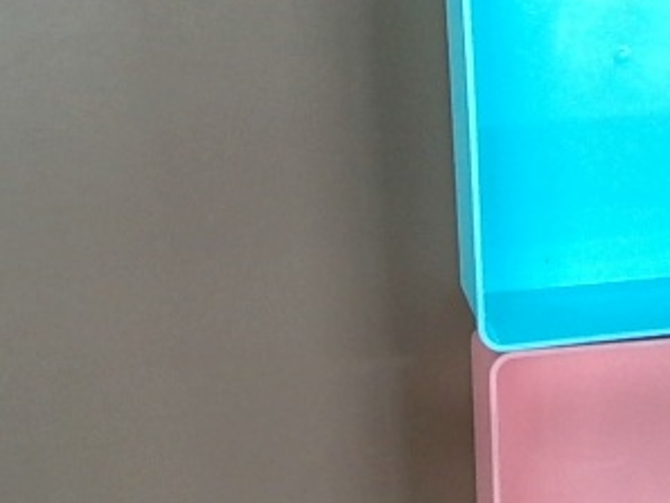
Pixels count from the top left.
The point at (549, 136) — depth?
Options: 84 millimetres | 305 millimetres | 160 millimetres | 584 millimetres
584 millimetres
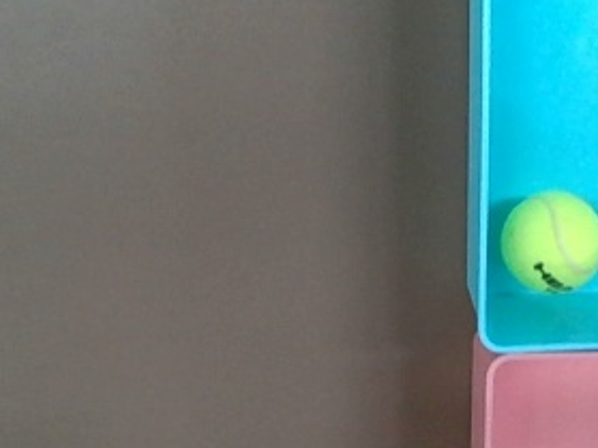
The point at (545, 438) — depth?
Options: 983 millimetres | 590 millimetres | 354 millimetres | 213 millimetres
590 millimetres
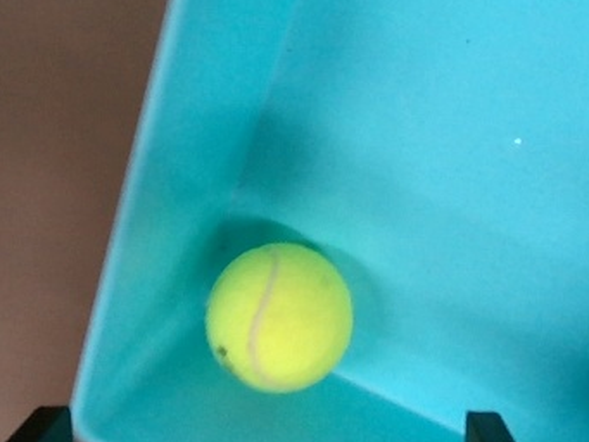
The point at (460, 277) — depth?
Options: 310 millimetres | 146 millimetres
310 millimetres
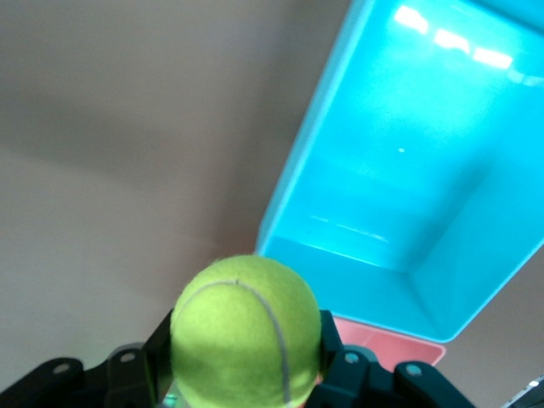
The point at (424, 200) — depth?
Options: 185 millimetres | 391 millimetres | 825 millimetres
391 millimetres
